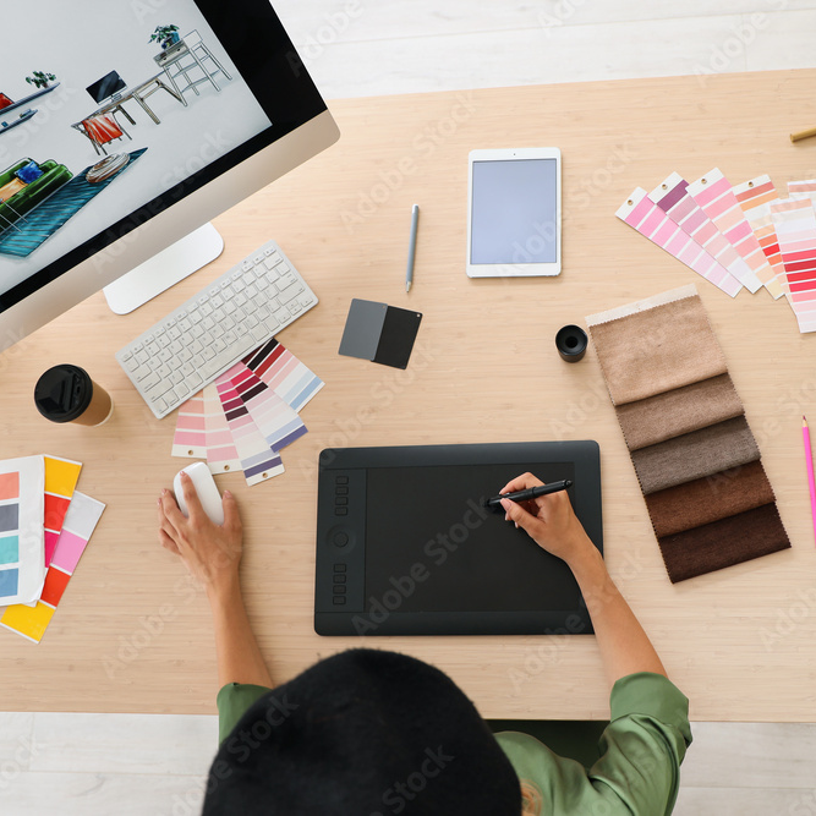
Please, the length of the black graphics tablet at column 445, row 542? ~0.384 meters
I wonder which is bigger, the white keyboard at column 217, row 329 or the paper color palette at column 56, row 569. The white keyboard
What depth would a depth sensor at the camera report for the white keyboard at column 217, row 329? ~1.234 meters
